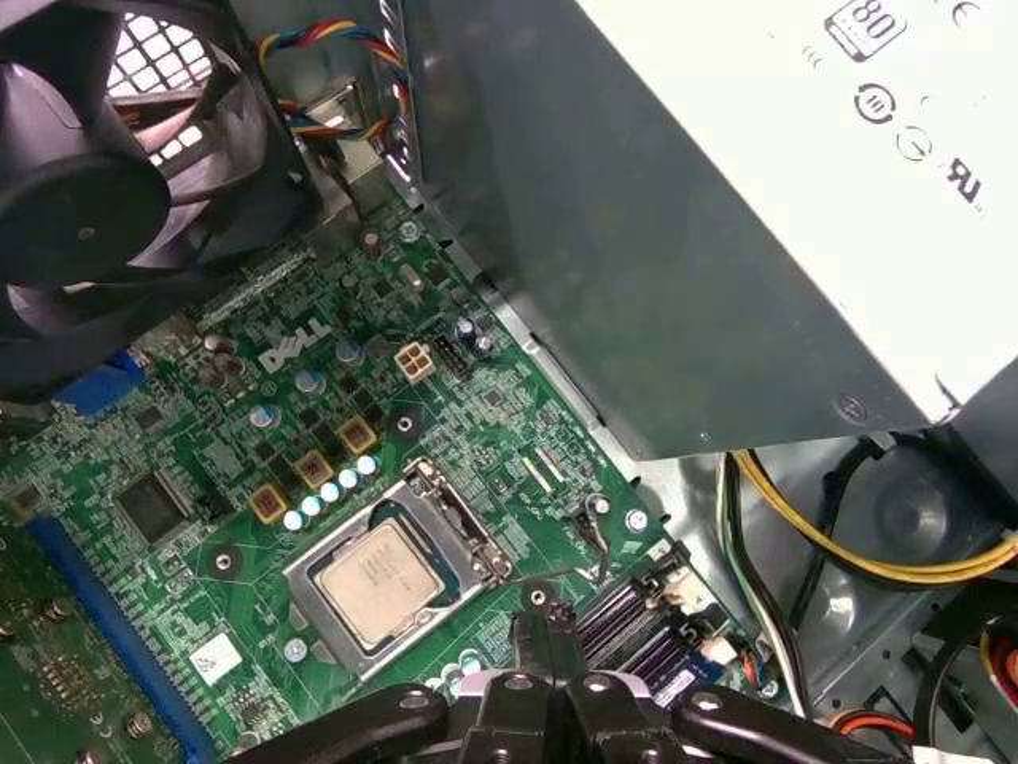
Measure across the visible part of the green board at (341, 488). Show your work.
Real span ~ 15.9 cm
Opposite edges: (148, 642), (520, 348)
Apparent span = sqrt((520 - 148)**2 + (642 - 348)**2) = 474 px
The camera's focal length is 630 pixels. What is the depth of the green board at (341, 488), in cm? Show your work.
Distance from the camera = focal length * real span / apparent span = 630 * 15.9 / 474 = 21.1 cm
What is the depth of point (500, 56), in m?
0.12
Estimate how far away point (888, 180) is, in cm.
9.1
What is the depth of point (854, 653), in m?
0.23
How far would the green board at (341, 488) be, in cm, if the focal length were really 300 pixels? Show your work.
Distance from the camera = focal length * real span / apparent span = 300 * 15.9 / 474 = 10.1 cm
